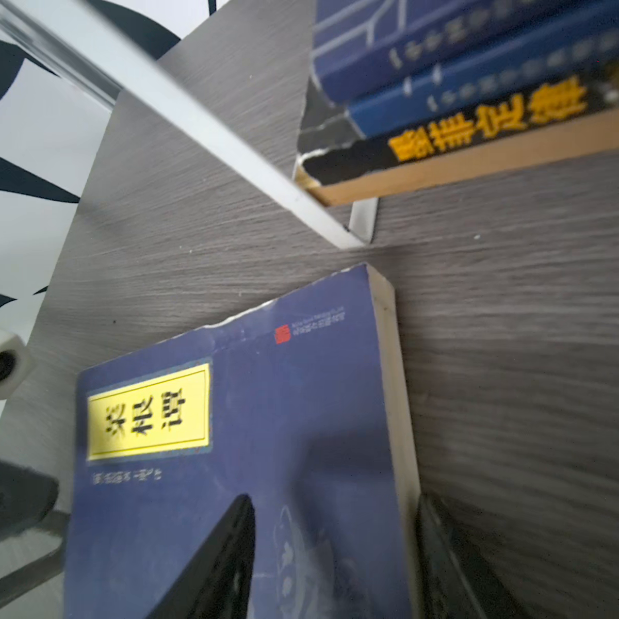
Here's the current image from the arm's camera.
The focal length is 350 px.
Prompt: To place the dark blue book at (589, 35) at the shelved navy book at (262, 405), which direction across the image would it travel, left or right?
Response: left

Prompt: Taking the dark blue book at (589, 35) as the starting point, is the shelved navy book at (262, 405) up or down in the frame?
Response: down

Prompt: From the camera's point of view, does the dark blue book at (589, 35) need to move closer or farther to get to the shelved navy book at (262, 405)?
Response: farther

